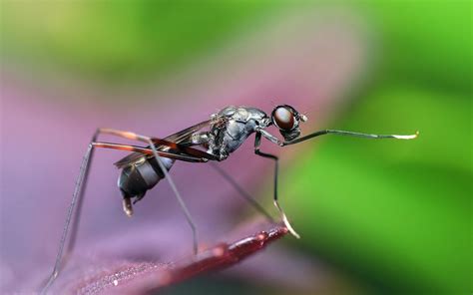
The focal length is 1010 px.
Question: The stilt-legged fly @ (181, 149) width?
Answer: It measures about 5mm.

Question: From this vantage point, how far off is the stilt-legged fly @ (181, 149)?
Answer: Close to 42mm.

